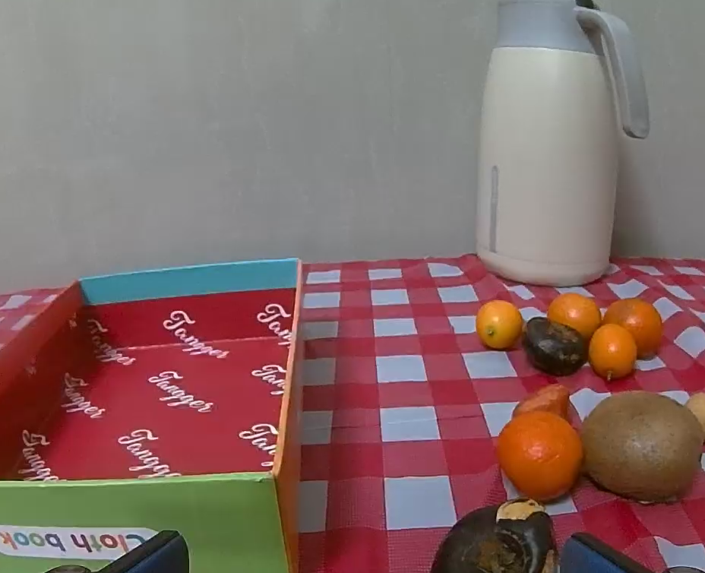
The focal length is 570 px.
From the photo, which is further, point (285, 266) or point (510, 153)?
point (510, 153)

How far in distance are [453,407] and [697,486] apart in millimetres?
139

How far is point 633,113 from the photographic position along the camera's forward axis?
1.266 ft

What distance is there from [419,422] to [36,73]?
0.568m

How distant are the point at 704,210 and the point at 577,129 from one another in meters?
0.280

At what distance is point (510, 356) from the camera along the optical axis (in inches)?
14.13

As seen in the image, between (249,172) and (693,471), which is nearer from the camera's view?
(693,471)

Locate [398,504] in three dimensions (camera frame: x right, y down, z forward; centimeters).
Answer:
(2.0, 9.3, 23.2)

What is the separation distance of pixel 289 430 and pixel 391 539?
62 millimetres

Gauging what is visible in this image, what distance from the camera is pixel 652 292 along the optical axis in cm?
43.8

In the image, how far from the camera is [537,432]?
22.1 centimetres

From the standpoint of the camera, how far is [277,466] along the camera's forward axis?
16.9cm

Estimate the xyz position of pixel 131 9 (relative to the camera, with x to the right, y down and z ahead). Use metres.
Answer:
(-0.233, -0.307, 0.528)

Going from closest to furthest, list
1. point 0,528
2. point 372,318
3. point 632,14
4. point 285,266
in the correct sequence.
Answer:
1. point 0,528
2. point 285,266
3. point 372,318
4. point 632,14

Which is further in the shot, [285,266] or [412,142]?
[412,142]

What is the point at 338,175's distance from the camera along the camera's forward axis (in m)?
0.590

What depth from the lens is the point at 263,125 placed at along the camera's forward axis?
22.56 inches

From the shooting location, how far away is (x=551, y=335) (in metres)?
0.331

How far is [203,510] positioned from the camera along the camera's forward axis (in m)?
0.166

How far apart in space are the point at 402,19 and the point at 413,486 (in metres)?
0.471

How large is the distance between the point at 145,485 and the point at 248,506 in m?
0.033

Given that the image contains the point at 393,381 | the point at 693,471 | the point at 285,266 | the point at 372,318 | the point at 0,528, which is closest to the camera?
the point at 0,528

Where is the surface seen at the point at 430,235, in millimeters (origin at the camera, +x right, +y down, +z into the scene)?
(83, -55, 608)
